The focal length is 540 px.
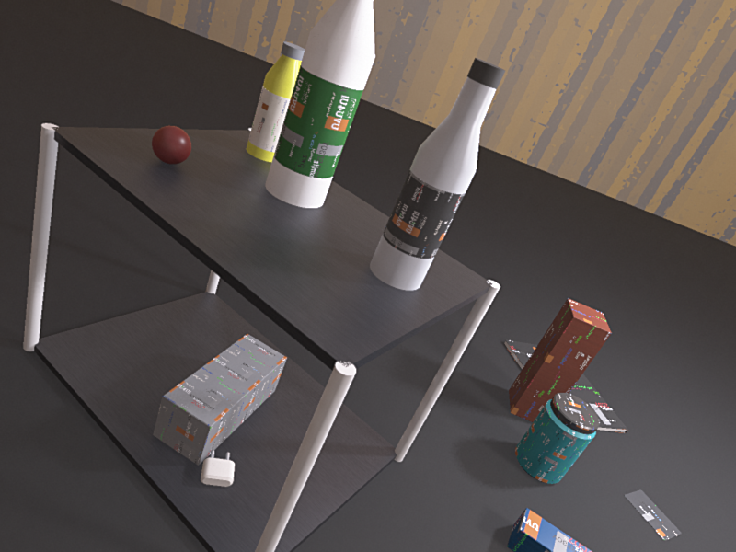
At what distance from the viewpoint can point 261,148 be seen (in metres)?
0.740

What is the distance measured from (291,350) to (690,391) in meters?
1.057

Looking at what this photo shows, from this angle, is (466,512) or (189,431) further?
(466,512)

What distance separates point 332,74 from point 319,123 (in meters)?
0.055

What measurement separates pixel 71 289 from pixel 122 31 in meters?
1.989

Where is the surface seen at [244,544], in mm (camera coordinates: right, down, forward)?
(-137, 297, 602)

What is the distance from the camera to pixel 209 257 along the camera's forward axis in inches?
19.32

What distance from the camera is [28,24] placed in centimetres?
199.5

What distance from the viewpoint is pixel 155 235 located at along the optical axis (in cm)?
109.5

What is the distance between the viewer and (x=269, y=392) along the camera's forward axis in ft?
2.612

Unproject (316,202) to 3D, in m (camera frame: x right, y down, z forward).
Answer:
(-0.064, -0.090, 0.667)

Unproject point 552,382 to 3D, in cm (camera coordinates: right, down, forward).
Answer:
(33.0, 19.0, 97.1)

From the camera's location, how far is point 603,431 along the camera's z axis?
3.521 feet

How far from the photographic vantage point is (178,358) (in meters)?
0.808

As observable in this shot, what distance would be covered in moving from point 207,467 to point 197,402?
0.078m

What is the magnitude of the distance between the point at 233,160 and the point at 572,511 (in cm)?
73.2

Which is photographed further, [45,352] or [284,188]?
[45,352]

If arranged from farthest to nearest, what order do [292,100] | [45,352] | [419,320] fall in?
[45,352] → [292,100] → [419,320]

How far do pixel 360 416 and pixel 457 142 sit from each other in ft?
1.661

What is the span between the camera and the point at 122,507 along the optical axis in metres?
0.600

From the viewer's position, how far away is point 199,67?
2355 millimetres

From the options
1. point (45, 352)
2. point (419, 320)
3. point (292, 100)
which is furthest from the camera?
point (45, 352)
